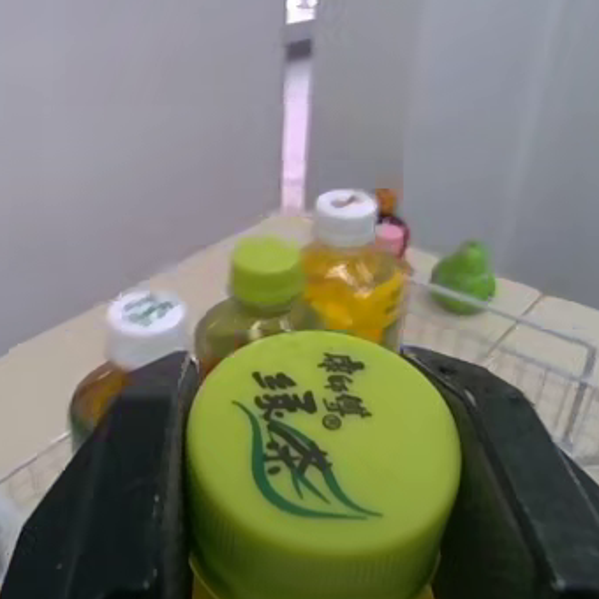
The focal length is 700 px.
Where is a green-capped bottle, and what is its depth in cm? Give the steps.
Pixel: (326, 451)
Opposite edges: (192, 528), (444, 526)
Apparent span = √((444 - 192)² + (528 - 526)²) = 252 px
Real span ≈ 2.6 cm
Depth = focal length × real span / apparent span = 700 × 2.6 / 252 = 7.2 cm
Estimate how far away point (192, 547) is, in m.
0.078
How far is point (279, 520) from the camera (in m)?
0.068
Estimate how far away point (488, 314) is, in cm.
74.1
